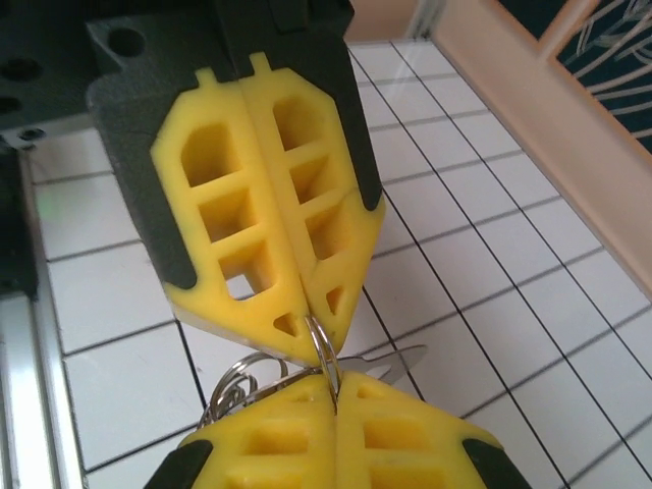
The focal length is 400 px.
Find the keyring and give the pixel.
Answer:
(324,348)

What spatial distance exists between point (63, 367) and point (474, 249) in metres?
0.479

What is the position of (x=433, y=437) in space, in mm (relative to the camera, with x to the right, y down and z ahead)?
(17, 30, 64)

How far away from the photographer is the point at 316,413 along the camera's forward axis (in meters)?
0.072

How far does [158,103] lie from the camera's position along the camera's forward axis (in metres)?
0.070

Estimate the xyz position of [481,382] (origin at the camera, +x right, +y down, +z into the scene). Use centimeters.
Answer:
(17.0, 14.6, 43.8)

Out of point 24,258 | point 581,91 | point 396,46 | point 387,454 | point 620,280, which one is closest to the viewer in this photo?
point 387,454

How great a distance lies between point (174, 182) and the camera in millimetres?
73

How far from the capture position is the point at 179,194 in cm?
7.3

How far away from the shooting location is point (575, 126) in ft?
2.104

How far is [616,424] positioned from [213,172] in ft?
1.809

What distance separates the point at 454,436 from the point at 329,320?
0.036 metres

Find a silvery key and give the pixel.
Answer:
[382,361]

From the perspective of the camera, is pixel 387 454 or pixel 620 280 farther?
pixel 620 280

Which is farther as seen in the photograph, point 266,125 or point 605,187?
point 605,187

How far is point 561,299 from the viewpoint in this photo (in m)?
0.528

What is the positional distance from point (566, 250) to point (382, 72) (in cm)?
41.6

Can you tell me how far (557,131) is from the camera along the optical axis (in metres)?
0.668

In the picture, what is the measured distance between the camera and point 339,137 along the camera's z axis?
0.287ft
